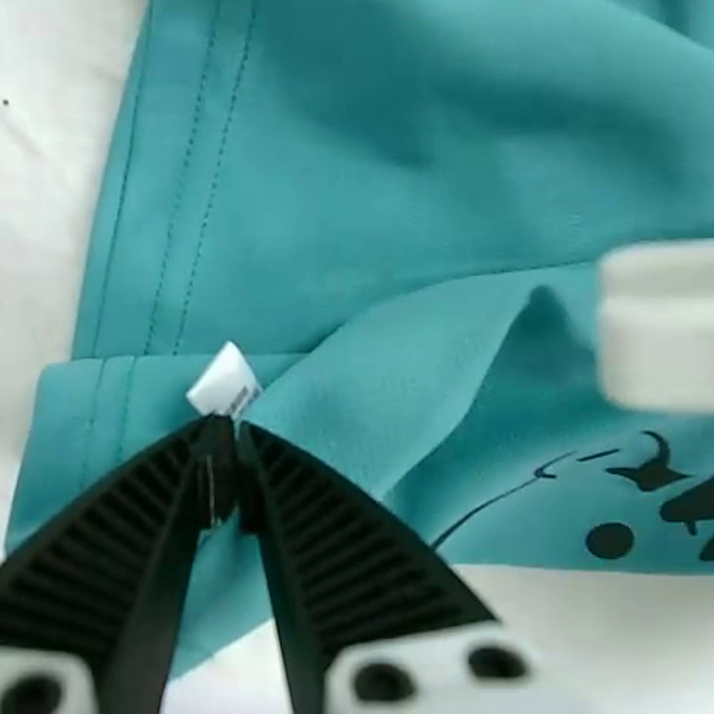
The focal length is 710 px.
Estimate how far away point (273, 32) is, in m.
0.15
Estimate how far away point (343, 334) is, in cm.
16.0
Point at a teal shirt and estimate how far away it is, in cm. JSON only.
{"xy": [381, 165], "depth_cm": 15.7}
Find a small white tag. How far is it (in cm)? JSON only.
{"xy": [227, 385], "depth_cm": 16.8}
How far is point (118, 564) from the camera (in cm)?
9.3
